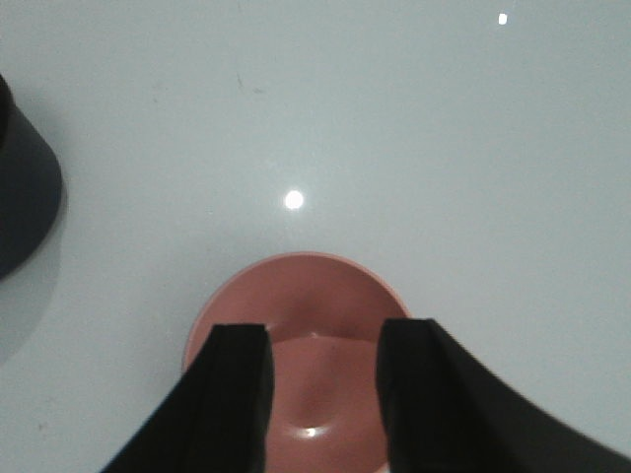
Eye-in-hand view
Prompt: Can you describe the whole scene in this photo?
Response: Two dark gripper fingers reach in from the bottom, over a pink bowl on a pale, shiny surface. Part of a dark, rounded object shows at the left edge, and bright spots of light reflect off the surface.

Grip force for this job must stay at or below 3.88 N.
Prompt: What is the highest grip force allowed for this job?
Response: The highest grip force allowed is 3.88 N.

Prompt: Judge whether point (159, 291) lies more than 0.5 m away from the camera. Answer yes or no.
Response: No

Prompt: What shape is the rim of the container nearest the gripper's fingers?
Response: Its rim is round.

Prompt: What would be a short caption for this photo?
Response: Gripper over a pink bowl

Prompt: Quick one: how much further out is point (451, 220) than point (413, 390)? Round it.
Response: Something like 0.28 m.

Prompt: Compared with point (510, 153), is the empty pink bowl located at (297, 290) farther from the camera? Answer yes or no.
Response: No

Prompt: Depth check: is point (450, 53) in front of point (129, 257) from the camera's point of view? Answer yes or no.
Response: No

